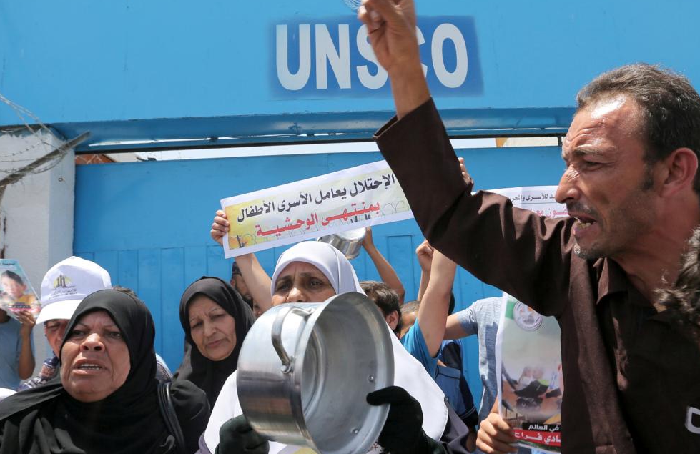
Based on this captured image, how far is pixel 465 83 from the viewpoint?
5.59 m

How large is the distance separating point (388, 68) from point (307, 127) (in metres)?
4.44

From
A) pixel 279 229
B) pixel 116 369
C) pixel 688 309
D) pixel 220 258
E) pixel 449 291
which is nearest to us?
pixel 688 309

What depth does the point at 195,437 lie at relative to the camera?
2394mm

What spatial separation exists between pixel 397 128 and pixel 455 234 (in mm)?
252

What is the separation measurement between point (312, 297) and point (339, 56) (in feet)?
11.8

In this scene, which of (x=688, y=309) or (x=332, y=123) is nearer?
(x=688, y=309)

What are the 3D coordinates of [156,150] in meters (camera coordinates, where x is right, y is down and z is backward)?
(-1.65, -0.66, -6.06)

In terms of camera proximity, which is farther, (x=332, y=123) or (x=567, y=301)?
(x=332, y=123)

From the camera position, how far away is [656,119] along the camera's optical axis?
1338mm

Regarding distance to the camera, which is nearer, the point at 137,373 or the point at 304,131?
the point at 137,373

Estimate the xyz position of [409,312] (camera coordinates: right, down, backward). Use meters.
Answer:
(0.34, 0.48, -3.86)

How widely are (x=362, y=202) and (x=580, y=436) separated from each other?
2.42 m

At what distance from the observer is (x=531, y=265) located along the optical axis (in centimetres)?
146

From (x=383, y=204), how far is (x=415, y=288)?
7.28 ft

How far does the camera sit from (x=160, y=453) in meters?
2.24

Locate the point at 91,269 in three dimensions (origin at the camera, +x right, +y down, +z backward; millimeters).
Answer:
(-1367, 225, -3740)

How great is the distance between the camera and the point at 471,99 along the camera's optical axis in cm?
555

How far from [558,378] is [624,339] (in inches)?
19.2

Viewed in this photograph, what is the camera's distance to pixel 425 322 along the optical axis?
9.12ft

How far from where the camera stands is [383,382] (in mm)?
1483

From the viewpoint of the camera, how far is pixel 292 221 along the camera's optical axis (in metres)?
3.68

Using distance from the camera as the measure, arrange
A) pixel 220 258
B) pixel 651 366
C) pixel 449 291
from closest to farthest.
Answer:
pixel 651 366 < pixel 449 291 < pixel 220 258
